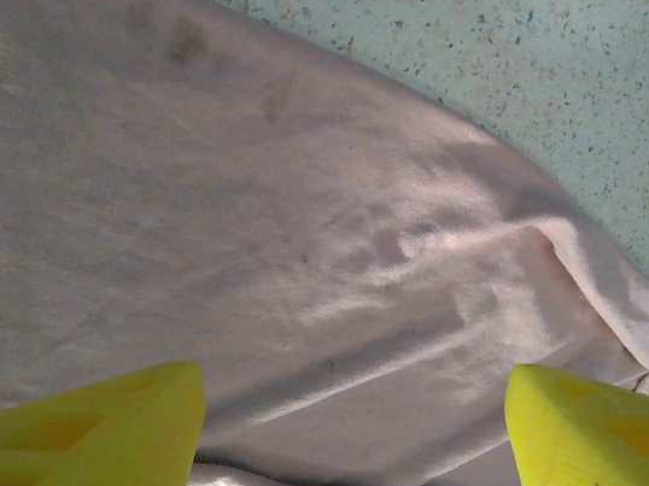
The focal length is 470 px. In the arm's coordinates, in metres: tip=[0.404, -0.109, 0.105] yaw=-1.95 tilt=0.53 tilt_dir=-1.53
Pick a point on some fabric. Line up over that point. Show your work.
Fabric: at (198, 187)
Going straight down, the gripper lands at: (237, 251)
Gap right in the picture ≈ -0.012 m
Gap up in the picture ≈ 0.025 m
Picture right, in the arm's axes = (cos(yaw), sin(yaw)) = (cos(-1.95), sin(-1.95)) = (-0.370, -0.929)
Picture up, in the arm's axes = (-sin(yaw), cos(yaw)) = (0.929, -0.370)
Move = gap right × picture right + gap up × picture up = -0.012 × (-0.370, -0.929) + 0.025 × (0.929, -0.370) = (0.028, 0.002) m
Target = tip + move = (0.404, -0.109) + (0.028, 0.002) = (0.432, -0.107) m
Distance to move = √(0.028² + 0.002²) = 0.028 m
Lined up to begin with (within 0.02 m)? 0.028 ≥ 0.02, so no
